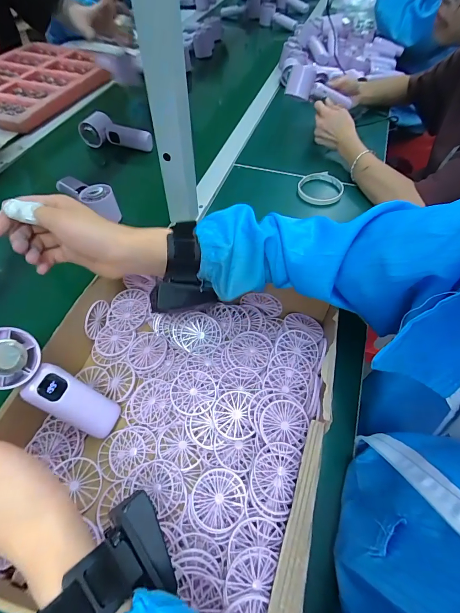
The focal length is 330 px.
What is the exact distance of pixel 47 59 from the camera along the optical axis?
0.989 m

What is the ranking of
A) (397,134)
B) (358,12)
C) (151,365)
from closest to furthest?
(151,365) < (397,134) < (358,12)

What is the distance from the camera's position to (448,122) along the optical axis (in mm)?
682

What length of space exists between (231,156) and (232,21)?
1141 millimetres

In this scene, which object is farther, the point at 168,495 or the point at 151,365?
the point at 151,365

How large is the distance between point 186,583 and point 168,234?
314 mm

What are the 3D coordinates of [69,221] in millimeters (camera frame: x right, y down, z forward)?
(-150, -79, 310)

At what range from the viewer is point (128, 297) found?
0.463 meters

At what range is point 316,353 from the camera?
0.390 meters

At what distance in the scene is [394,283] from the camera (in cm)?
28.4

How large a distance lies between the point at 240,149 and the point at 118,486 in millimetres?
668

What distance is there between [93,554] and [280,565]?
14.4 cm

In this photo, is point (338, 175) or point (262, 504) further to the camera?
point (338, 175)

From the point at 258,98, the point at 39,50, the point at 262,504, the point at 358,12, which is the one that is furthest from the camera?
the point at 358,12

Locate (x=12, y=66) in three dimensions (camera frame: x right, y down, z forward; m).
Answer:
(-0.626, -0.689, 0.956)

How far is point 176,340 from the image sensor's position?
0.421 m

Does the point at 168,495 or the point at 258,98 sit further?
the point at 258,98

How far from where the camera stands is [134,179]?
0.828 m

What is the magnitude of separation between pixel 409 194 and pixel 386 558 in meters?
0.540

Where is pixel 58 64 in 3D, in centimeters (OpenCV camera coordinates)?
(-50.0, -70.6, 96.8)

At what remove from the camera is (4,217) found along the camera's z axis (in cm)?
30.7

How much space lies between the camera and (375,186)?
1.953 feet

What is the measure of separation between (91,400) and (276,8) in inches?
74.43
